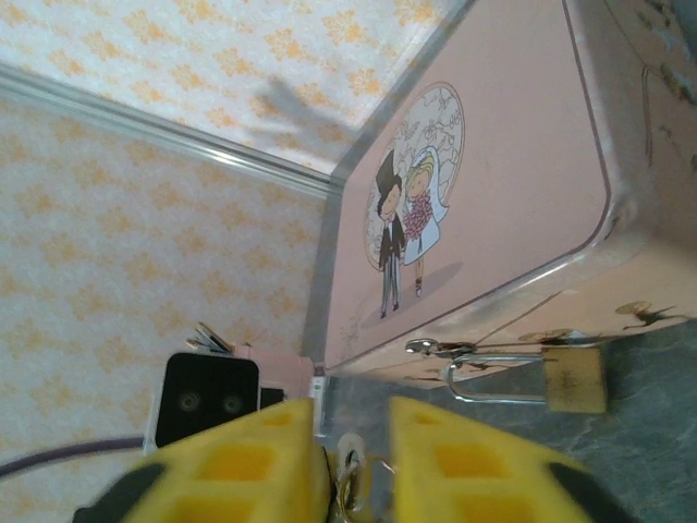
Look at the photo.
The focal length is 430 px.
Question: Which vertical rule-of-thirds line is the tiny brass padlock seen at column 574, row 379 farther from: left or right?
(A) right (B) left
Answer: (B)

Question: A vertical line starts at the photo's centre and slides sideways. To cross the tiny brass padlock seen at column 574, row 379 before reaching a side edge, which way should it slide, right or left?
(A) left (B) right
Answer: (B)

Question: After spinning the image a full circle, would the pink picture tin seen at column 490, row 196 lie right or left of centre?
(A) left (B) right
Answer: (B)

